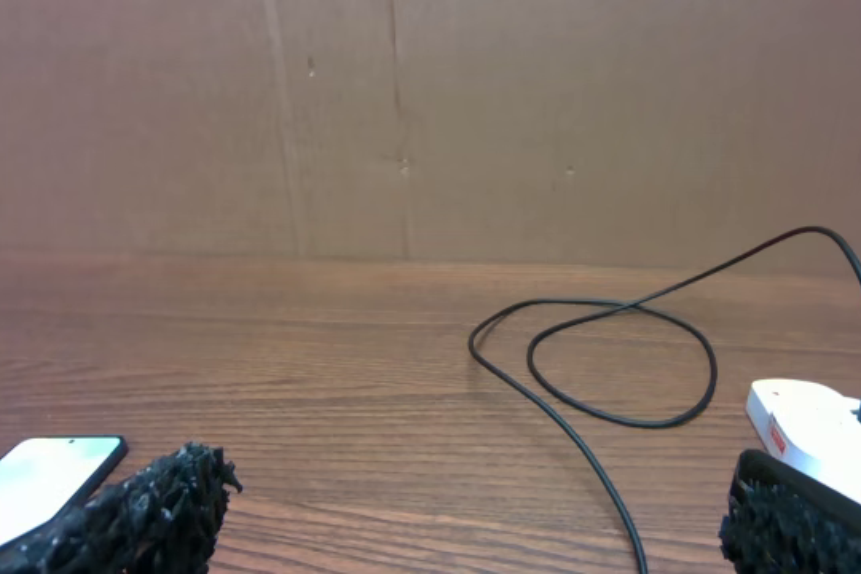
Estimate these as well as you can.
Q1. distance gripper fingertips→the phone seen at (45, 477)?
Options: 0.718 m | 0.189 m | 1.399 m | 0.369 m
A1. 0.369 m

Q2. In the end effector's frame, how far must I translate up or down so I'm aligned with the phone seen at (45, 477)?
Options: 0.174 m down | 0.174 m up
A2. 0.174 m down

